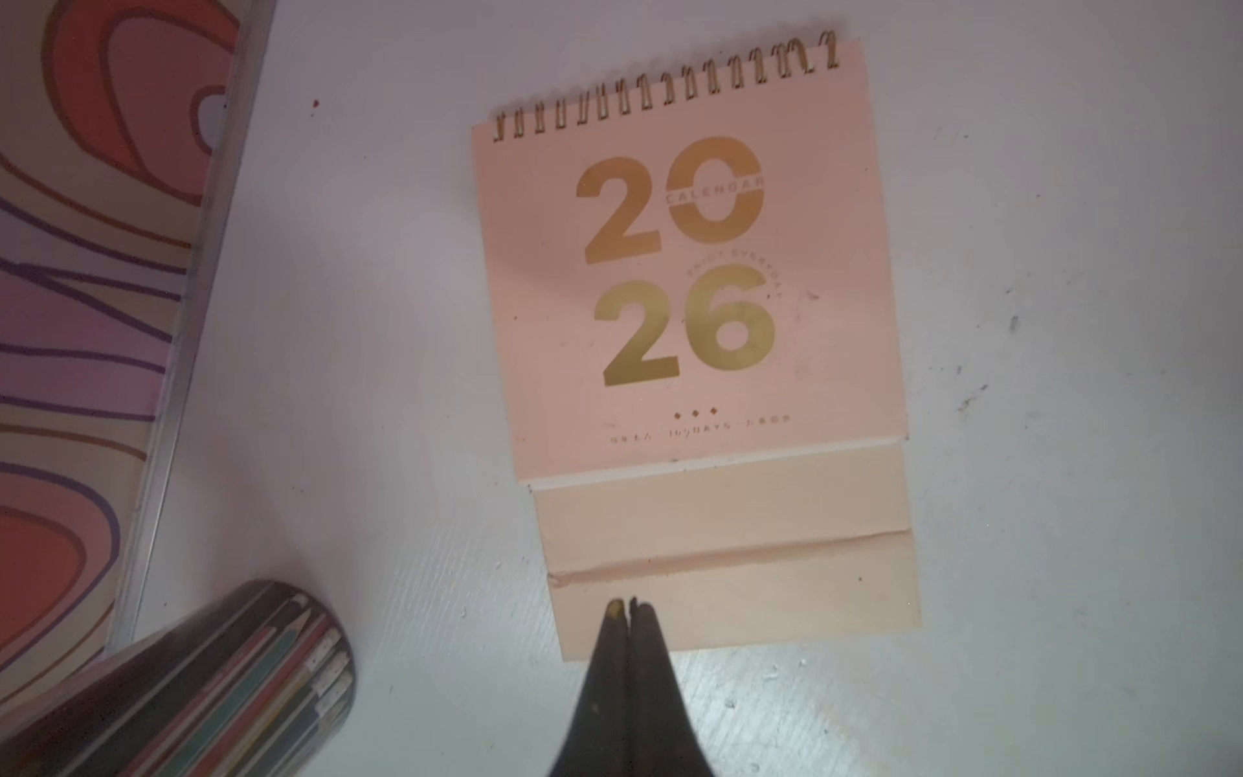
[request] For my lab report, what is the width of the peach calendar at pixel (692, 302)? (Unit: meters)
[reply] About 0.148 meters, judging by the image.
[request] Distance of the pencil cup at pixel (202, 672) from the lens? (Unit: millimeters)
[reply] Estimated at 164 millimeters.
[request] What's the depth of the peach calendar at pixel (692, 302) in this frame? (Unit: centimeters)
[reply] Its depth is about 16.1 centimeters.
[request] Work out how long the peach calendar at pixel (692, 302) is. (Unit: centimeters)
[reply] My estimate is 21.6 centimeters.
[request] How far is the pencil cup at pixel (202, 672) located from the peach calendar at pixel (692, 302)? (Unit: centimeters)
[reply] About 22.7 centimeters, straight-line.
